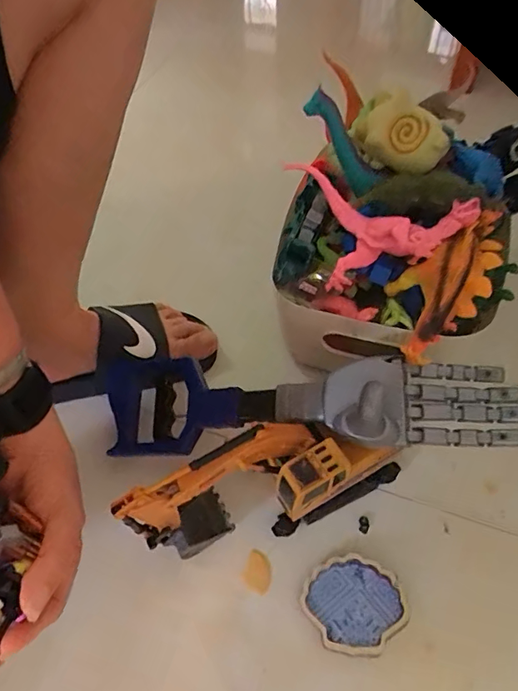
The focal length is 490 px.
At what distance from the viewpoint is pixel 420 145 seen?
0.405 m

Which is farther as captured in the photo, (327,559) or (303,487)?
(327,559)

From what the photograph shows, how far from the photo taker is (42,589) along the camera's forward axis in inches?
11.17

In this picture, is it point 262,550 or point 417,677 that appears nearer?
point 417,677

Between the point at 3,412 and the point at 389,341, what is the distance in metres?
0.304

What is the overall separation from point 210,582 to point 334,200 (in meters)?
0.349

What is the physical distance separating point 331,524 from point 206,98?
0.840 metres

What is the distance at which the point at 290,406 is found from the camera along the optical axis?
0.389 meters

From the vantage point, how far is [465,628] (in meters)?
0.366

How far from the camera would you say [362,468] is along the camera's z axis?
377 millimetres

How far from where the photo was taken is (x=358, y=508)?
0.425 metres

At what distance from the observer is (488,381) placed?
35.2 cm

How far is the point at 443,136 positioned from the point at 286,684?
439 mm

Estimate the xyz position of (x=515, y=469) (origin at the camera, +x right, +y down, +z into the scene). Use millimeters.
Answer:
(230, 111, 436)

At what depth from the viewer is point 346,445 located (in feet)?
1.205

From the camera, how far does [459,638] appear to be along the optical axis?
36.2 cm

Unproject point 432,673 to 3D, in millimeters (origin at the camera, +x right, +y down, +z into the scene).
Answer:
(124, 234, 346)

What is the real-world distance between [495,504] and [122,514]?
1.046 ft

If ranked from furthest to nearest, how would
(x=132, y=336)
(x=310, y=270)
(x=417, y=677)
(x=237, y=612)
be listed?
(x=132, y=336) > (x=310, y=270) > (x=237, y=612) > (x=417, y=677)

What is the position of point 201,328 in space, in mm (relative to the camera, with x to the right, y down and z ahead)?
(-62, -18, 526)

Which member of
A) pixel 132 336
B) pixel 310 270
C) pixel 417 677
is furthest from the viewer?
pixel 132 336

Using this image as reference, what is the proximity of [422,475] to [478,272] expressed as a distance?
18.8 centimetres
